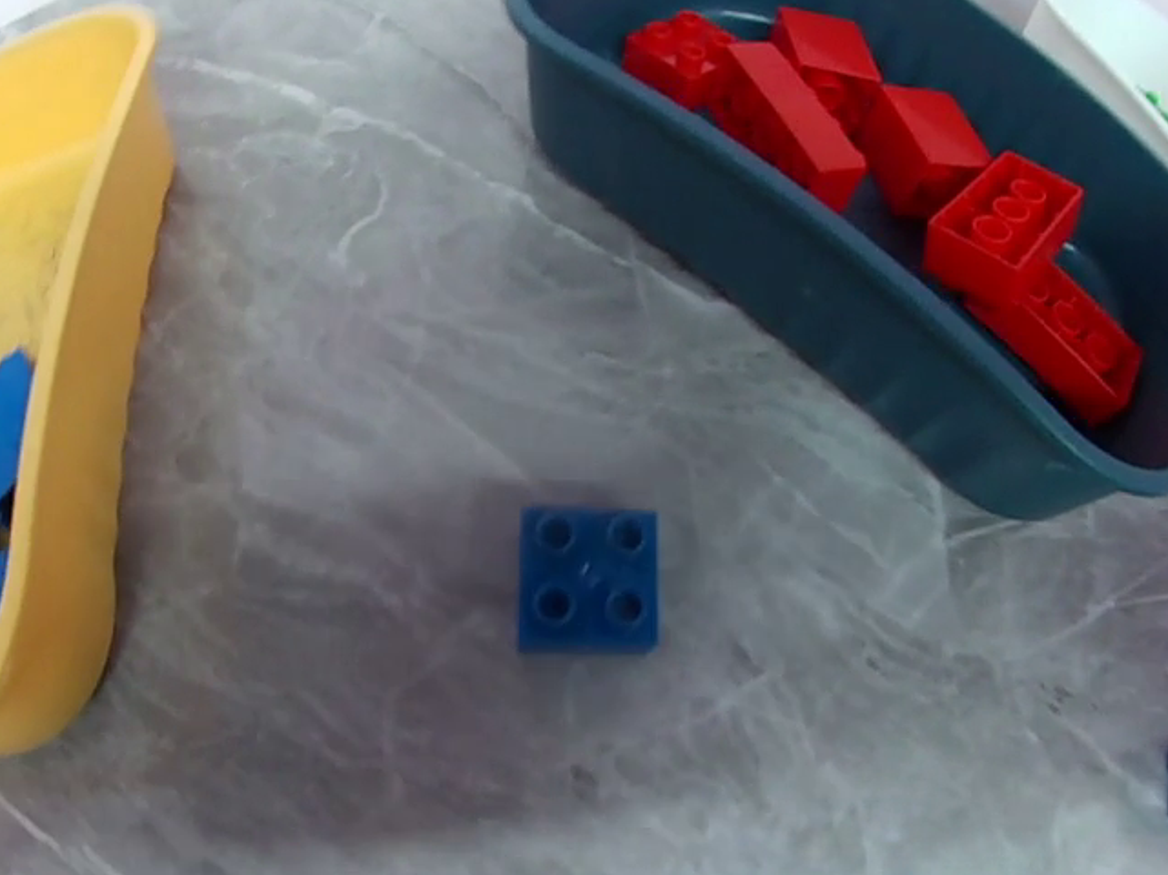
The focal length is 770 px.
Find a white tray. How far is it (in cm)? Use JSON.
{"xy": [1099, 33], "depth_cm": 26.5}
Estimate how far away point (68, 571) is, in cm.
13.7
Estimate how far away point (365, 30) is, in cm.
24.2
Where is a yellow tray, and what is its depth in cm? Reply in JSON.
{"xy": [31, 161], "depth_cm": 20.2}
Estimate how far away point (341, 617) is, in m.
0.18
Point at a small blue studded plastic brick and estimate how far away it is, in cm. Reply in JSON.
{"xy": [587, 560], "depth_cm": 17.4}
